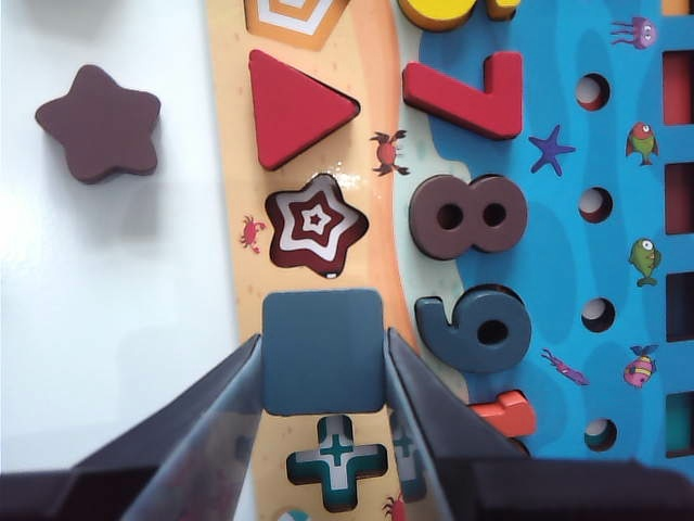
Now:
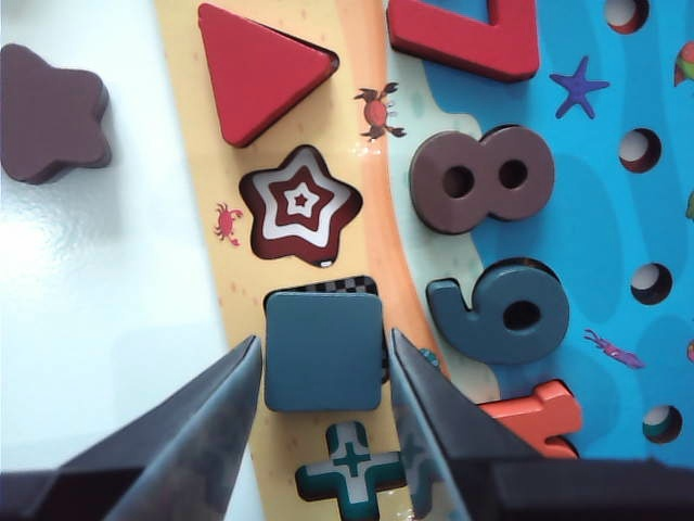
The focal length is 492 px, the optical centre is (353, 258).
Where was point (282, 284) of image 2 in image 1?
[291, 290]
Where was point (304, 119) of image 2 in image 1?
[326, 152]
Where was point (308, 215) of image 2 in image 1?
[320, 232]
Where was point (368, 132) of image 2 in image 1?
[378, 169]
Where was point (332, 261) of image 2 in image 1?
[337, 273]
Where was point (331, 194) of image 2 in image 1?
[341, 217]
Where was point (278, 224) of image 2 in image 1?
[293, 238]
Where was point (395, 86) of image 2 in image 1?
[404, 133]
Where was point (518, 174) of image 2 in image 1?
[499, 215]
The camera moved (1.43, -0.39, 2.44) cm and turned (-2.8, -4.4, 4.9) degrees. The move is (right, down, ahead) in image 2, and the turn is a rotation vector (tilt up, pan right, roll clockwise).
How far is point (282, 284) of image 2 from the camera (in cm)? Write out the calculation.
In image 1: (291, 290)
Lens distortion: small
Without the rotation = (291, 290) rotated by (2.8, 4.4, -4.9) degrees = (331, 269)
Parallax in x = 331 - 282 = 49 px
Pixels from centre = 331 - 353 = -22 px
Depth = (focal length * move right - pixels from centre * move ahead) / parallax = (492 * 1.43 - (-22) * 2.44) / 49 = (703.56 - (-53.68)) / 49 = 757.24 / 49 = 15.5 cm
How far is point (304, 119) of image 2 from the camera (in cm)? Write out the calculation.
In image 1: (326, 152)
Lens distortion: small
Without the rotation = (326, 152) rotated by (2.8, 4.4, -4.9) degrees = (354, 128)
Parallax in x = 354 - 304 = 50 px
Pixels from centre = 354 - 353 = 1 px
Depth = (focal length * move right - pixels from centre * move ahead) / parallax = (492 * 1.43 - 1 * 2.44) / 50 = (703.56 - 2.44) / 50 = 701.12 / 50 = 14.0 cm
